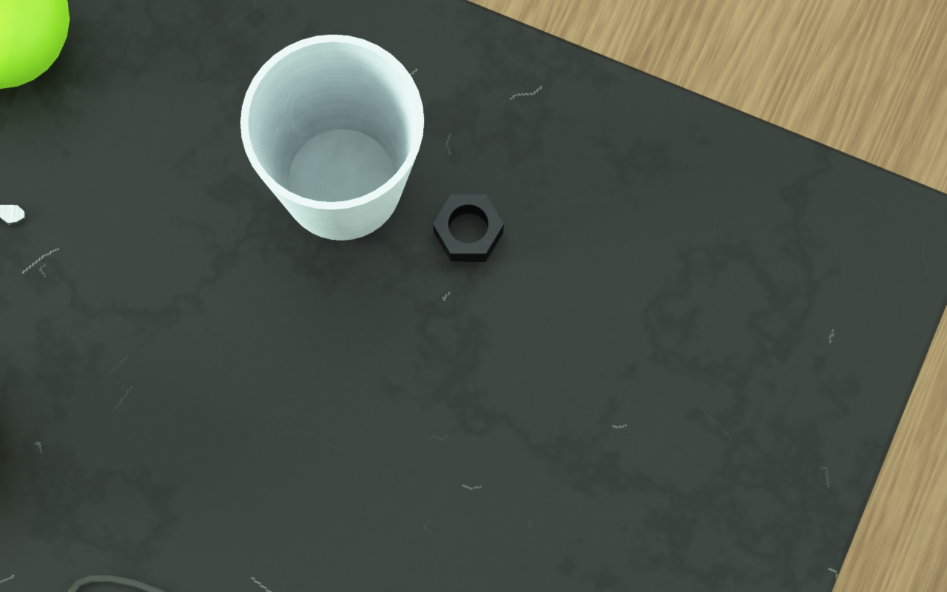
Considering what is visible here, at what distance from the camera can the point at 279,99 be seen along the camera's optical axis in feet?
3.851

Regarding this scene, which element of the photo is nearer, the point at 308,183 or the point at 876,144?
the point at 308,183

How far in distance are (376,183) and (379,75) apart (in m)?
0.068

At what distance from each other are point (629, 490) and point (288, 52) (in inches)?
9.00

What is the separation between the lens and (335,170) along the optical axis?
48.07 inches

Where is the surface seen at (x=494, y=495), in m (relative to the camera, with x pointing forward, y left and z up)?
(1.190, -0.009, -0.082)

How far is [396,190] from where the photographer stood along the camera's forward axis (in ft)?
3.799

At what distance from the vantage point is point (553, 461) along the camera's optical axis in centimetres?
119.4

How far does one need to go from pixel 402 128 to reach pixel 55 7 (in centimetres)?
15.5

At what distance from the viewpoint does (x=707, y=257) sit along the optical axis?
1.215 metres

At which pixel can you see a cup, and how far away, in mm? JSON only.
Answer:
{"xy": [334, 132], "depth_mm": 1225}

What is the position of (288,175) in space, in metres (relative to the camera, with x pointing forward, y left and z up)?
(1.220, 0.078, 0.051)

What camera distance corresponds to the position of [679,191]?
1223 millimetres

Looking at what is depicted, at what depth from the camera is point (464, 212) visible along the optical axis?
3.999 feet

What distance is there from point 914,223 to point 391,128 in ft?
0.738

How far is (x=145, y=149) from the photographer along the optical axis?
122.8cm

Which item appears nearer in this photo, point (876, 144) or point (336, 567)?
point (336, 567)
